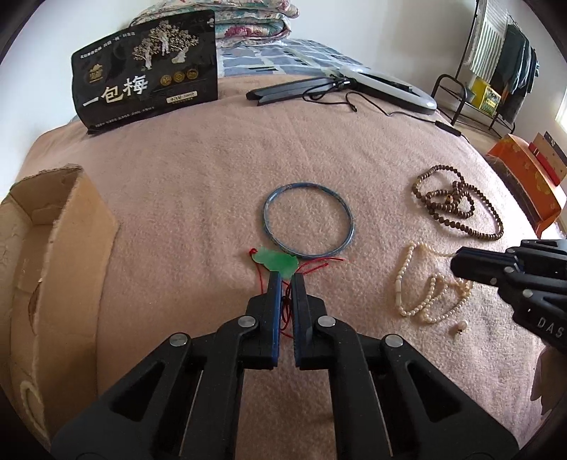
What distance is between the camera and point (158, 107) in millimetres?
246

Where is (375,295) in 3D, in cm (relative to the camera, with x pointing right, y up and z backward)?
(5.9, -4.7, -12.7)

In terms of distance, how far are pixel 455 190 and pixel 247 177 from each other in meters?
0.225

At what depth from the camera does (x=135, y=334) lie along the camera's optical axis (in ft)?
0.319

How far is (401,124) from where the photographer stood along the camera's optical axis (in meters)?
0.286

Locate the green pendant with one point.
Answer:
(275,261)

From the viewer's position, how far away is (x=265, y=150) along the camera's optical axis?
20.5 cm

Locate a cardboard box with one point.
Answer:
(53, 248)

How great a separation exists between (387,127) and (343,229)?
211 millimetres

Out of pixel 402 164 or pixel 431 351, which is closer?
pixel 431 351

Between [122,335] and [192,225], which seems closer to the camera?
[122,335]

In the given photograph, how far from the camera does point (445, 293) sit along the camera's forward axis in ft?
0.417

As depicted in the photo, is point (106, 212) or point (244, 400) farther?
point (106, 212)

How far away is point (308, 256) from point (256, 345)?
0.257ft

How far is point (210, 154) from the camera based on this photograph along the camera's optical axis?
19.7cm

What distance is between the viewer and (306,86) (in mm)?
295

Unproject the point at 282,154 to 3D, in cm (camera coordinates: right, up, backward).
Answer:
(-0.1, 6.5, -20.2)

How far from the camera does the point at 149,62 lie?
196 millimetres

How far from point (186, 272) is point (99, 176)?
0.170 m

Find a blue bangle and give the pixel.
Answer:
(308, 225)
